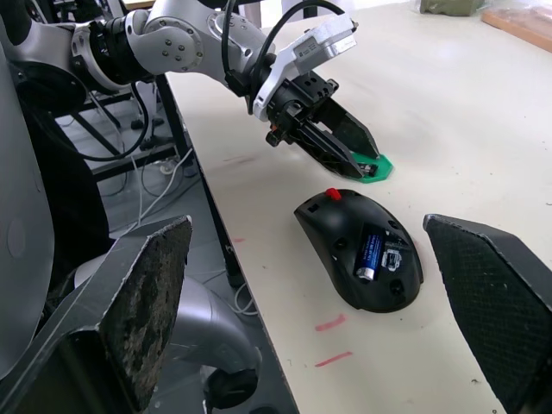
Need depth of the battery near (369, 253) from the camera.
around 21.3 cm

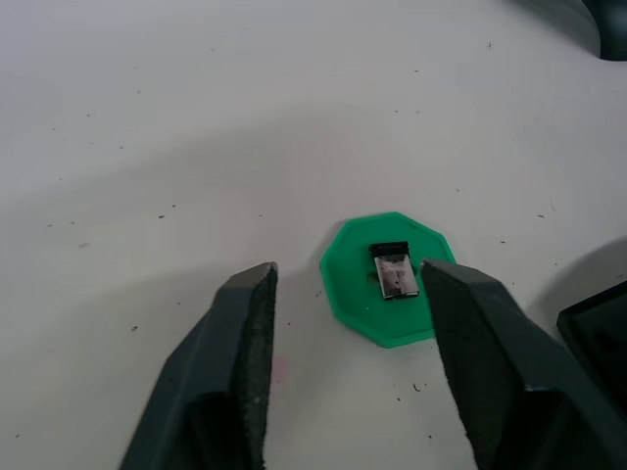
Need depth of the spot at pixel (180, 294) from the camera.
around 12.7 cm

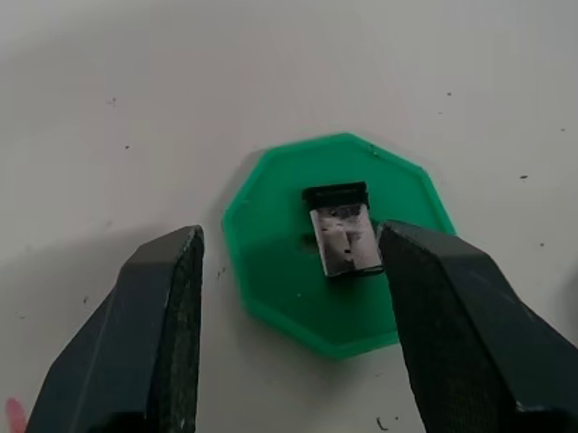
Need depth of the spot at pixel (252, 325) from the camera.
around 10.9 cm

